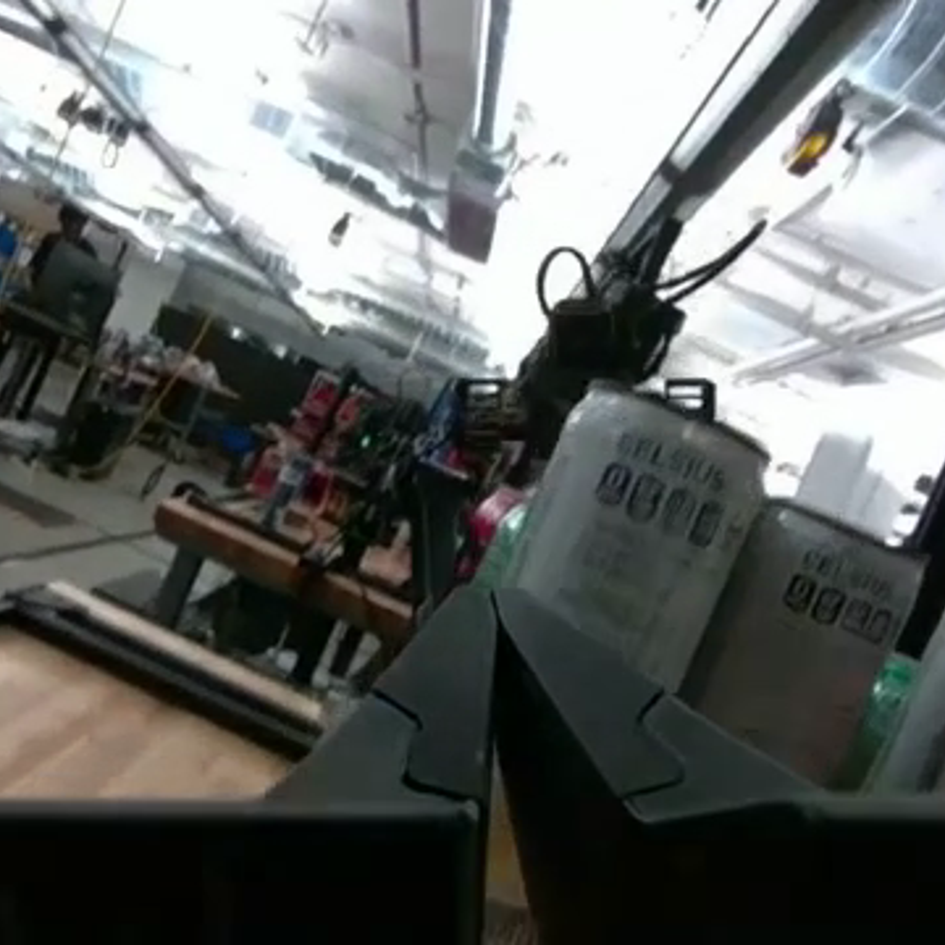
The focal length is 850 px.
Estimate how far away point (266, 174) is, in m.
5.511
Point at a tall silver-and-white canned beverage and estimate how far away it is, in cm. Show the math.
Pixel: (641, 510)
Opposite edges: (538, 486), (728, 570)
Apparent size = √((728 − 538)² + (570 − 486)²) = 208 px
Real size ≈ 5.5 cm
Depth = focal length × real size ÷ apparent size = 850 × 5.5 ÷ 208 = 22.5 cm
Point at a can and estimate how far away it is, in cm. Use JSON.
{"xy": [822, 586], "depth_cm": 26.2}
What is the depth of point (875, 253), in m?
4.065
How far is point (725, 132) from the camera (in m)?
2.404
